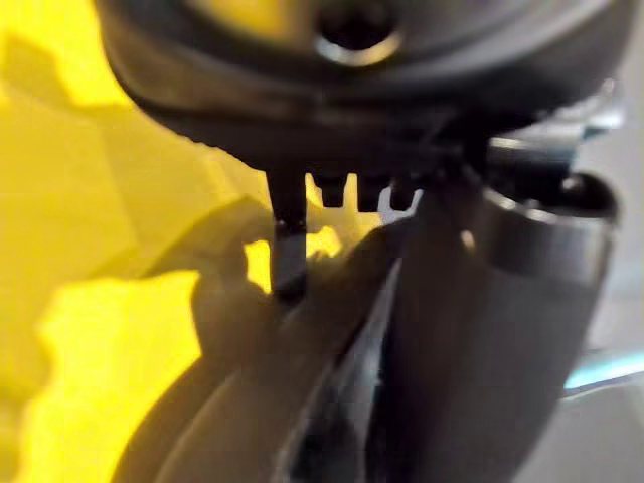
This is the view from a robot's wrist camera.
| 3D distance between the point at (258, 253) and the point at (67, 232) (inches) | 2 |
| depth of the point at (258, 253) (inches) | 5 |
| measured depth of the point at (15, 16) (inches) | 4 |
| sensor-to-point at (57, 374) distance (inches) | 3 |
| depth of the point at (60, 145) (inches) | 4 |
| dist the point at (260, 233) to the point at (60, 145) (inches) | 3 |
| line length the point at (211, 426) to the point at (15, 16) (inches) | 5 |
